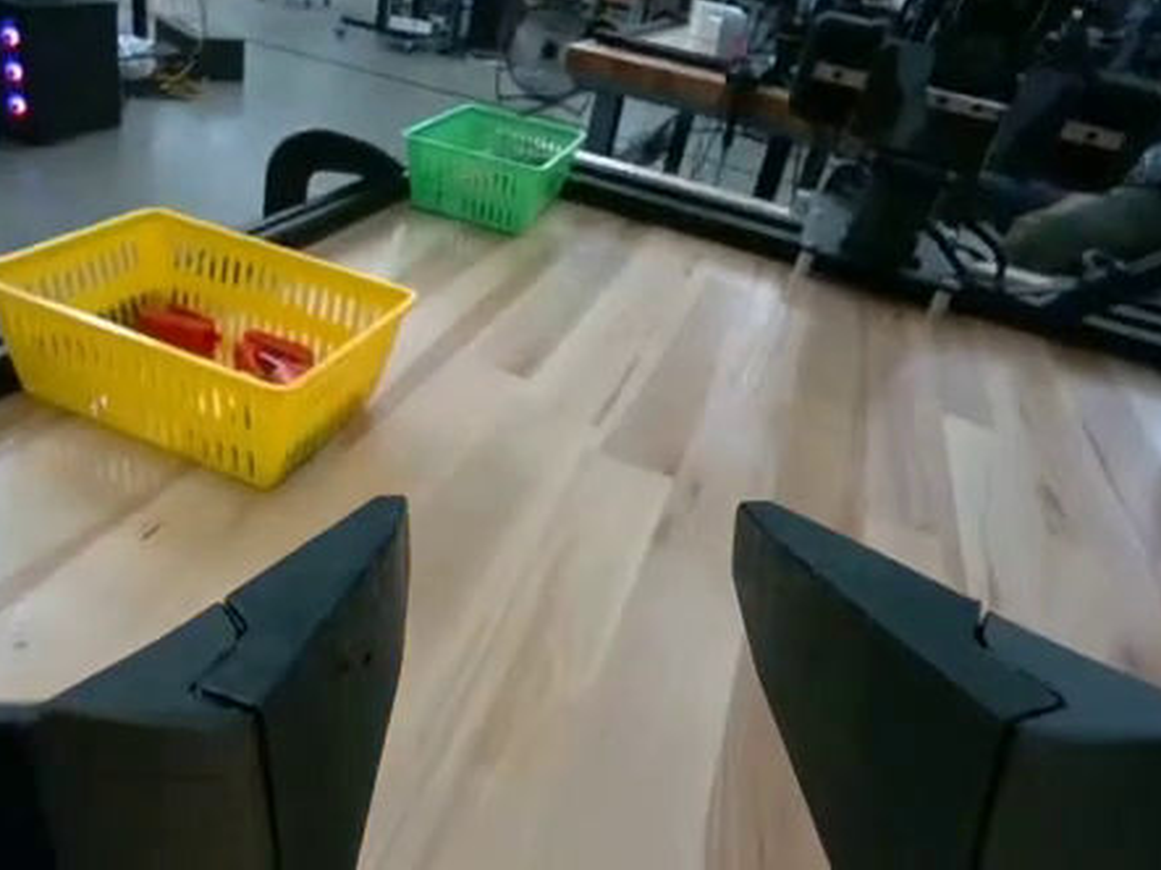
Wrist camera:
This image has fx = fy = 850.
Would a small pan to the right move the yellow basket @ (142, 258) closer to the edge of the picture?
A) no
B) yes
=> B
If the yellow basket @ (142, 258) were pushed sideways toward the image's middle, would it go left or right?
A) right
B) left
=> A
